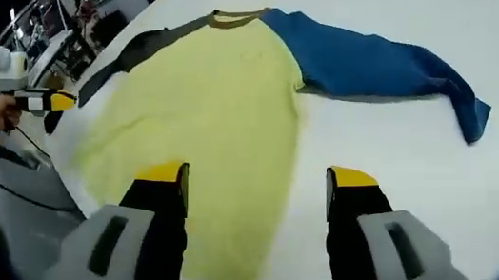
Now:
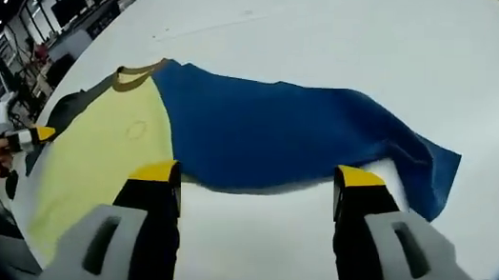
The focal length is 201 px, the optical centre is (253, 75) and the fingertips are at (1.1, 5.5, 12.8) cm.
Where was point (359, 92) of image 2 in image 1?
[428, 50]
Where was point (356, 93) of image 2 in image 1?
[426, 50]
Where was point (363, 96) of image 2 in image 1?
[430, 52]
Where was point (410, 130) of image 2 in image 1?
[459, 77]
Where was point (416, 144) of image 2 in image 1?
[465, 86]
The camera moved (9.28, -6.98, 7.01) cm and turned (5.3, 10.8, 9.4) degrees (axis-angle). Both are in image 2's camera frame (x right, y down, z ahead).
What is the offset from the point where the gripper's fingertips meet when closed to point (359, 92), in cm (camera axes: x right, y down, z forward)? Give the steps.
Match in image 1: (428, 50)
Lens distortion: too large to triangulate
Depth: about 18.7 cm
Right of the camera: about 11.0 cm
Down from the camera: about 1.8 cm
Offset = (right, down, depth) - fingertips = (11.0, 1.8, 18.7) - (1.1, 5.5, 12.8) = (9.9, -3.7, 5.9) cm
Between the fingers? no
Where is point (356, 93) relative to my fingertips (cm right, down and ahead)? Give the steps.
Match in image 1: (426, 50)
Lens distortion: too large to triangulate
Depth: about 18.7 cm
Right of the camera: about 10.6 cm
Down from the camera: about 1.9 cm
Offset = (right, down, depth) - fingertips = (10.6, 1.9, 18.7) - (1.1, 5.5, 12.8) = (9.5, -3.6, 5.9) cm
Between the fingers? no
